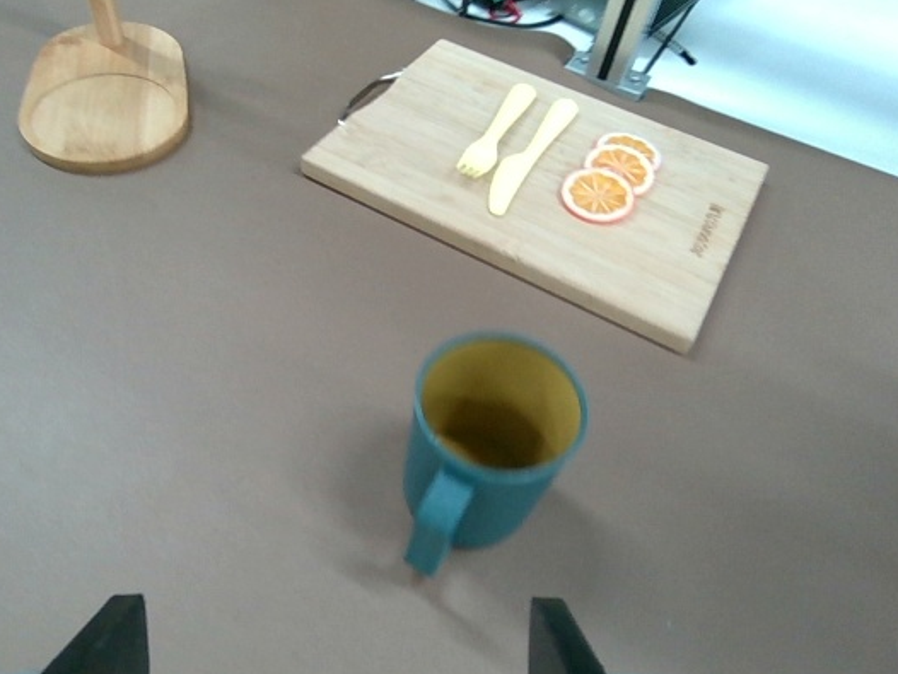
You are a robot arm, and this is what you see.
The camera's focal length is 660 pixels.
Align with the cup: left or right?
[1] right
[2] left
[1] right
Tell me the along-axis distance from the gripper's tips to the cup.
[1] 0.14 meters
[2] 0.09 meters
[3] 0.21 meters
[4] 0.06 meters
[3] 0.21 meters
